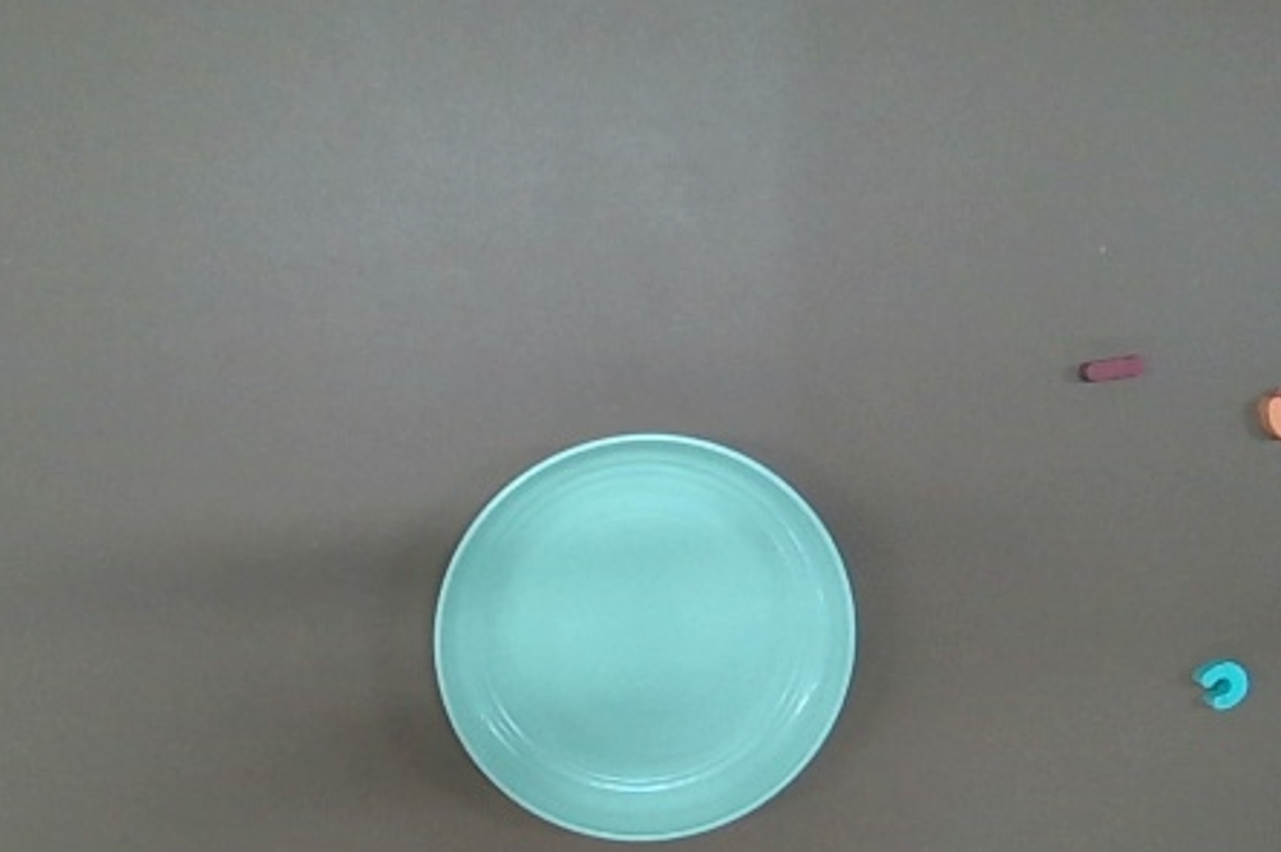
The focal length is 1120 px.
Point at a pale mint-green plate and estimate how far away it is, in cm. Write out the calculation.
Pixel: (643, 611)
Opposite edges: (436, 637), (853, 637)
Span in pixels = 853 - 436 = 417 px
Physical span ≈ 19.5 cm
Distance from the camera = focal length · physical span / span in pixels = 1120 · 19.5 / 417 = 52.4 cm
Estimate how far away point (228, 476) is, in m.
0.522
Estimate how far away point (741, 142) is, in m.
0.497
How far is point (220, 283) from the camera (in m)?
0.503
